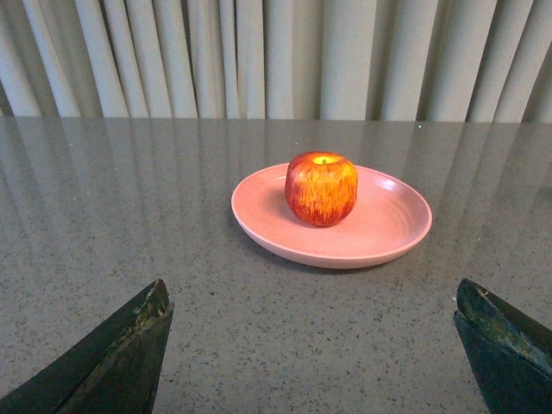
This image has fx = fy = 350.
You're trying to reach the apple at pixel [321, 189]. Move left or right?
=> Right
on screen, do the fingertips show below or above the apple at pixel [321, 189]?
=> Below
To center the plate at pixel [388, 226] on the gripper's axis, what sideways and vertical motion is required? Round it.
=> 10 cm to the right, 11 cm down
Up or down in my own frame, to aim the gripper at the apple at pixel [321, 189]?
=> Down
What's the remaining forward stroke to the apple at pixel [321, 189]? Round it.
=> 20 cm
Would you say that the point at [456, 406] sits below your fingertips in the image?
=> Yes
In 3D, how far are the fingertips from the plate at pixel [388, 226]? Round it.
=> 26 cm
